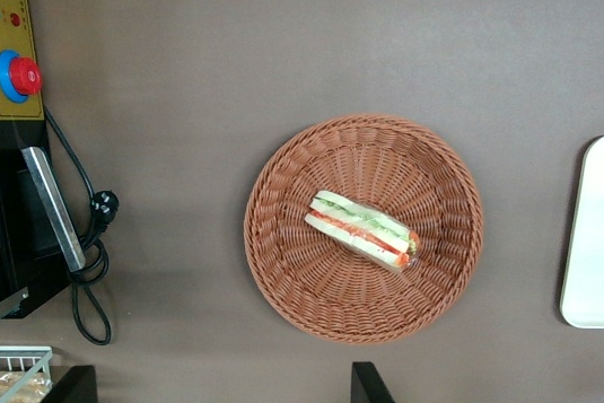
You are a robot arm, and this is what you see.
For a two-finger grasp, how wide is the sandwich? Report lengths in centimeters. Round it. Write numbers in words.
five centimetres

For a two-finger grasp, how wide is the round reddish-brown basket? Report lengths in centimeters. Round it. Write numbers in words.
twenty-nine centimetres

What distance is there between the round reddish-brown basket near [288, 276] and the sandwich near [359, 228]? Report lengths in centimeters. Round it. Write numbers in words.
fourteen centimetres

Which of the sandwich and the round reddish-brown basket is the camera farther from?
the round reddish-brown basket

